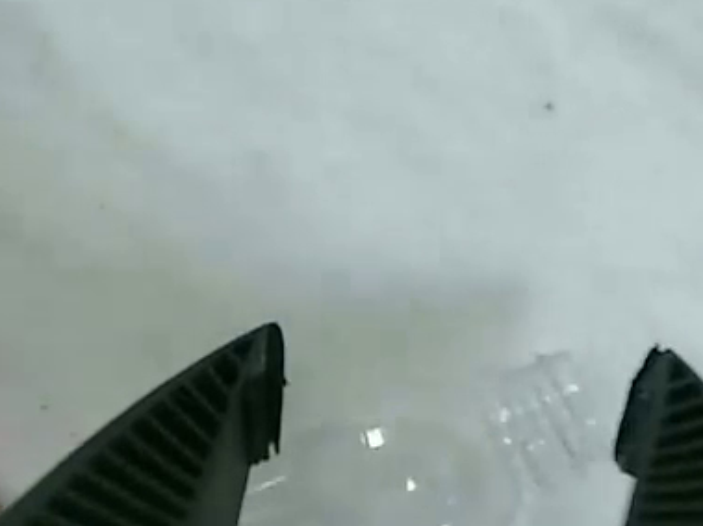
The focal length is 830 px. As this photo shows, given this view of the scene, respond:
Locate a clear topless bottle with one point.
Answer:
(405, 523)

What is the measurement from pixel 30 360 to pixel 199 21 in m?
0.076

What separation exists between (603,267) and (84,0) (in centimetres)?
10.5

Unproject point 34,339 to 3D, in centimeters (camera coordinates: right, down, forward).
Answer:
(-6.3, 1.5, 16.6)

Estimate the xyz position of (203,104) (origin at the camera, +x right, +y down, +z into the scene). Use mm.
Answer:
(-27, -28, 150)

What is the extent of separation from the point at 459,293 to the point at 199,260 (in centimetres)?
5.0

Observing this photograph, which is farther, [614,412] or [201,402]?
[614,412]

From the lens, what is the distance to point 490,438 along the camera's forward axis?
17.0 cm

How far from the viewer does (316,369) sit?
0.166 metres

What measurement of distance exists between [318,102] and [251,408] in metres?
0.057

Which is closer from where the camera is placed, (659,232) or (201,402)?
(201,402)

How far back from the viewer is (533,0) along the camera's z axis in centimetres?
14.1

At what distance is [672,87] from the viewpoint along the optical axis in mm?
145

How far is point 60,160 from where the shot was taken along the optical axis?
0.153 m

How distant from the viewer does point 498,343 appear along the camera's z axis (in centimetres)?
16.3

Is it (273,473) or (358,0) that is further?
(273,473)

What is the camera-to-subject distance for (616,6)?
141mm

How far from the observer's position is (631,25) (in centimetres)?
14.2
